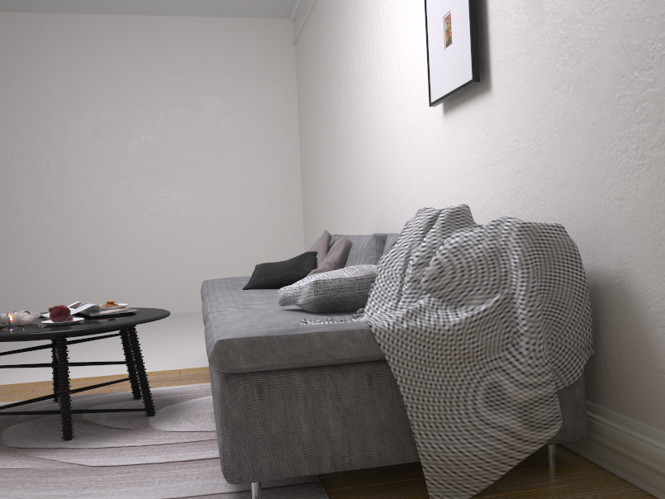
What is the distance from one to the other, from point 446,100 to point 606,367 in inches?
62.1

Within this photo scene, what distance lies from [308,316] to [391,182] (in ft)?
6.56

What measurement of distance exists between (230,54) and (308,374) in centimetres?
667

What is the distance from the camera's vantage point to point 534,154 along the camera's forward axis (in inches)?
102

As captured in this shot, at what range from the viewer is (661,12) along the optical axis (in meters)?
1.83

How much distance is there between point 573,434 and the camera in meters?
2.14

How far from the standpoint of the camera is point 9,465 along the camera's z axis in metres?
2.61

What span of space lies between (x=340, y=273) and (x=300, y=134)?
5.56 metres

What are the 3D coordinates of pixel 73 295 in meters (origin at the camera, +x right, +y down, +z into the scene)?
(-2.70, 0.48, 7.83)

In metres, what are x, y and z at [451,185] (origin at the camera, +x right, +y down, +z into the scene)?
(0.56, -0.30, 3.44)

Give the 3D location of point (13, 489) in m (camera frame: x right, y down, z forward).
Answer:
(-0.98, 0.74, 2.34)

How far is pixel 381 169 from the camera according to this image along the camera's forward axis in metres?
4.73

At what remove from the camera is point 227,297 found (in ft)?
12.9

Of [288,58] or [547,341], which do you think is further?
[288,58]

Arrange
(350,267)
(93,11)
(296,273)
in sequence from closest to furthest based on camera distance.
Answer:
(350,267) → (296,273) → (93,11)

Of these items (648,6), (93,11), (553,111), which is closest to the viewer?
(648,6)

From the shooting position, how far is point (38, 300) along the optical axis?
777 cm

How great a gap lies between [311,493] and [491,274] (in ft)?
2.68

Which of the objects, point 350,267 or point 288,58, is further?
point 288,58

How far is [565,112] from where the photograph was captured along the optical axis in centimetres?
234

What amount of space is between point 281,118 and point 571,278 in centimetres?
642

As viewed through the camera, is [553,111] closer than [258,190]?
Yes

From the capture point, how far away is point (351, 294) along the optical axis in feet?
9.08
